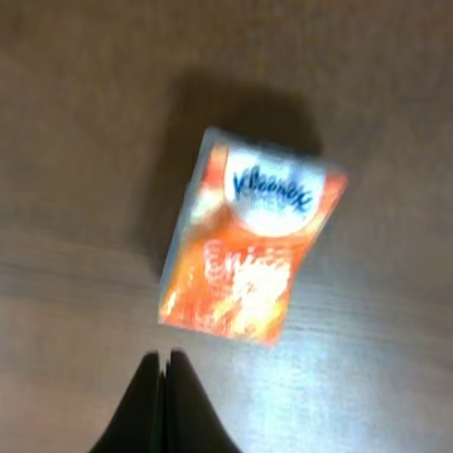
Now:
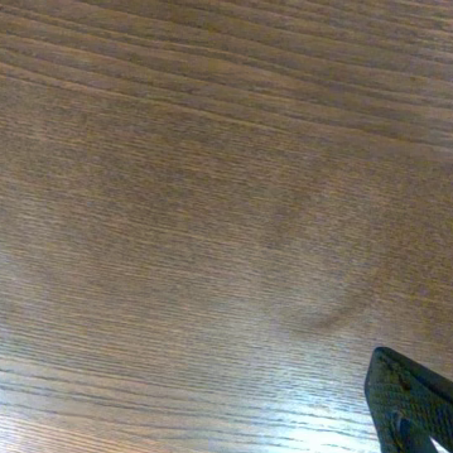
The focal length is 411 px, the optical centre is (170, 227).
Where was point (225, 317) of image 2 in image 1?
hidden
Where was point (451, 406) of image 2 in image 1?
on the gripper
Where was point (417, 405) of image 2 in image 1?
on the gripper
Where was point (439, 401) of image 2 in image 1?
on the gripper
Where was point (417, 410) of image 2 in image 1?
on the gripper
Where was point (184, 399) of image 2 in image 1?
hidden
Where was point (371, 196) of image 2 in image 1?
out of view
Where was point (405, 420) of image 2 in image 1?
on the gripper
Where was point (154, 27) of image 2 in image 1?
out of view
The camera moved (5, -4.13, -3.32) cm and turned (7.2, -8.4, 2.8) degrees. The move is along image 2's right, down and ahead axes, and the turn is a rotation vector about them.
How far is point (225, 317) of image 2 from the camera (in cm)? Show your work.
Same point in image 1: hidden, so can't triangulate
Depth by eye ≈ 19.8 cm
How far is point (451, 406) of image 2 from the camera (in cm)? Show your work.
Same point in image 1: it moves with the camera, so can't triangulate
Depth by eye ≈ 6.8 cm
